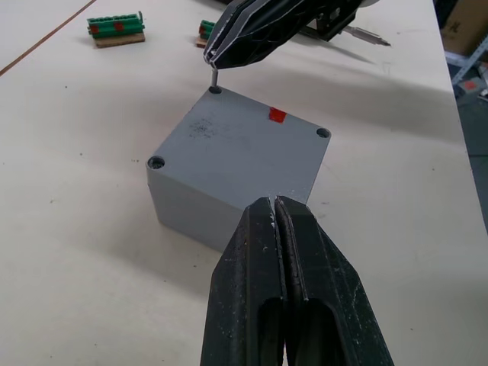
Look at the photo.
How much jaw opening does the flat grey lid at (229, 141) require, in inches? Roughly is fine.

3 in

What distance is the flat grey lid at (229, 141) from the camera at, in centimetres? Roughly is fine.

15 cm

